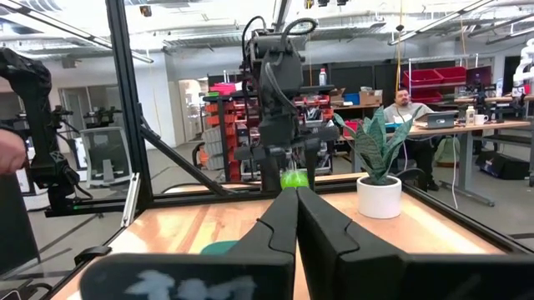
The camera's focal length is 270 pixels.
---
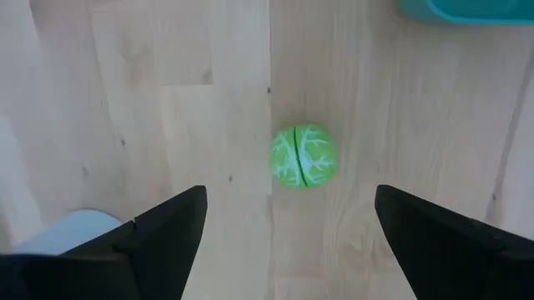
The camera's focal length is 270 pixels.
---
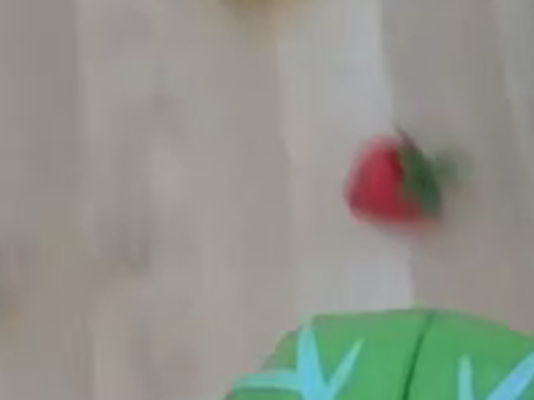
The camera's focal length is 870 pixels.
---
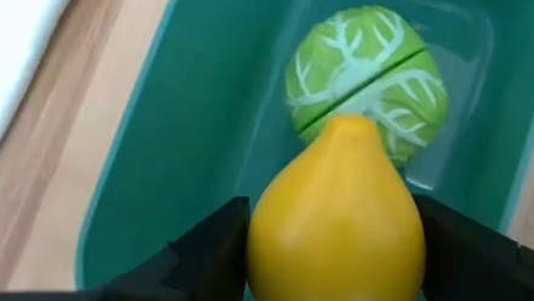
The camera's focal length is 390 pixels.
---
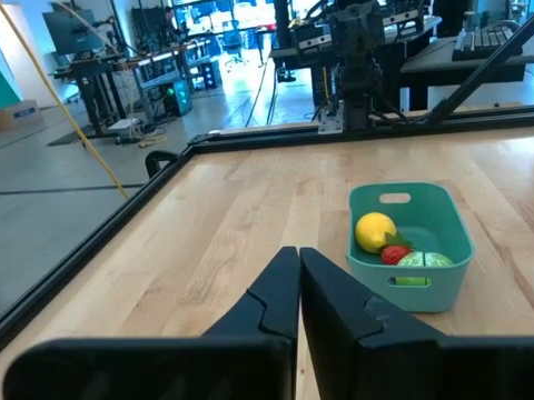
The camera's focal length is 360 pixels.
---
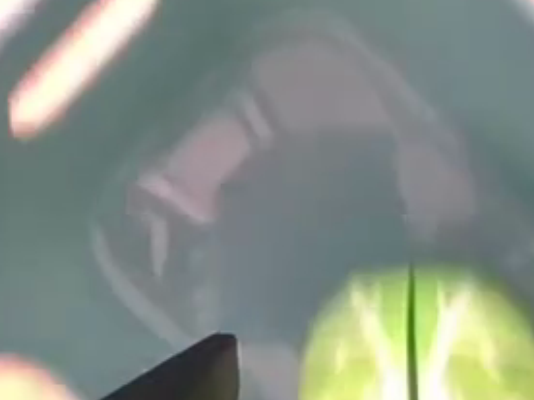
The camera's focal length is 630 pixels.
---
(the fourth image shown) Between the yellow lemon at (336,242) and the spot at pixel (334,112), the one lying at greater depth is the spot at pixel (334,112).
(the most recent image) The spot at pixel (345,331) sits 0.1 m from the camera.
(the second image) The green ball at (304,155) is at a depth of 0.2 m.
